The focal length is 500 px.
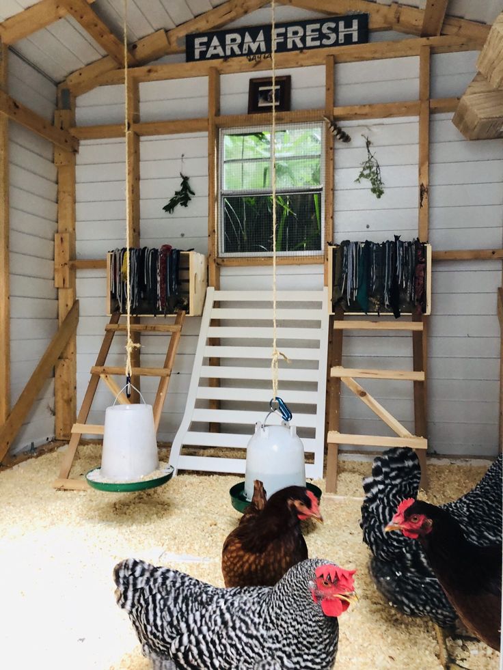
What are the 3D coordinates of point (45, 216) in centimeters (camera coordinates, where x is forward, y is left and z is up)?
(490, 201, 116)

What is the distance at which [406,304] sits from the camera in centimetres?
403

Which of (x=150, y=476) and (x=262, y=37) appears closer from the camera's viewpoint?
(x=150, y=476)

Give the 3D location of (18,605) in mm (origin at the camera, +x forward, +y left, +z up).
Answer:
(2221, 1029, -1193)

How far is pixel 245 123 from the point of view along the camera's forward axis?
468cm

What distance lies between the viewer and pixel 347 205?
15.1 ft

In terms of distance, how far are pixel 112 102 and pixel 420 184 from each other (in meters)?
3.10

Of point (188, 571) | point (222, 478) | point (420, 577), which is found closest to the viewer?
point (420, 577)

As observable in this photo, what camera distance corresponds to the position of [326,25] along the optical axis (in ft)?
14.9

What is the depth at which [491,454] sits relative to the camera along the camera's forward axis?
4387mm

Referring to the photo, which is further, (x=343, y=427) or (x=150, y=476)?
(x=343, y=427)

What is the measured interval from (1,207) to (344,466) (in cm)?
362

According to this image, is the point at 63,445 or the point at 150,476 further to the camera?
the point at 63,445

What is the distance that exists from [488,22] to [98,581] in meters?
5.01

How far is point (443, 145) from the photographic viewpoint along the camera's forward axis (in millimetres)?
4434

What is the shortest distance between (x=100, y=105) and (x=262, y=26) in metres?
1.75

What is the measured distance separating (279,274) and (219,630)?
3672 mm

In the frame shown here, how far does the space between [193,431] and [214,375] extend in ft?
2.21

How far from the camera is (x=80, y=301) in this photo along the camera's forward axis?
16.7 feet

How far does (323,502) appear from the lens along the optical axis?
344 cm

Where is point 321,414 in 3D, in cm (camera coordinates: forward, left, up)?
(394, -55, -63)

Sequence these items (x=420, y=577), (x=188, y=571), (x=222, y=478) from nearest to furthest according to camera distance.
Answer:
(x=420, y=577)
(x=188, y=571)
(x=222, y=478)

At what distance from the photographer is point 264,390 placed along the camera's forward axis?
4.20m
